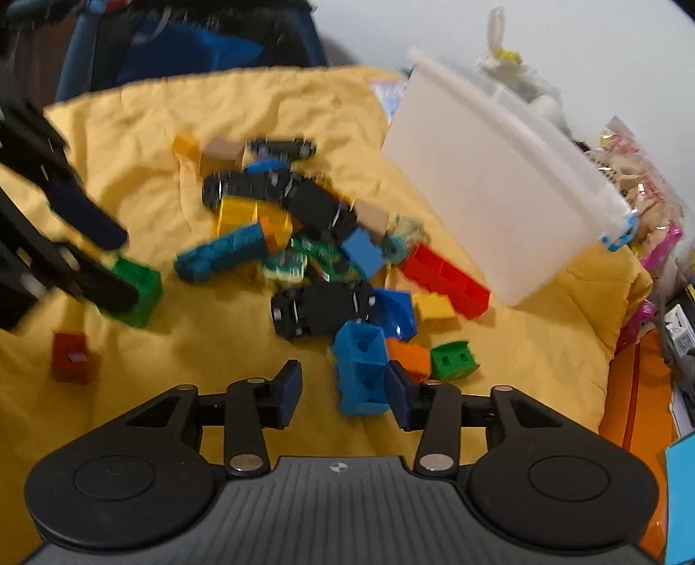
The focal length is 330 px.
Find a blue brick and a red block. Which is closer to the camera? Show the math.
Blue brick: pixel (363, 374), depth ≈ 14.9 cm
Red block: pixel (72, 357), depth ≈ 11.1 cm
Comparison: 11.1 < 14.9
Closer to the camera: red block
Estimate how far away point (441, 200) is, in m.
0.306
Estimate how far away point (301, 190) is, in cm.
20.5
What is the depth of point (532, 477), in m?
0.047
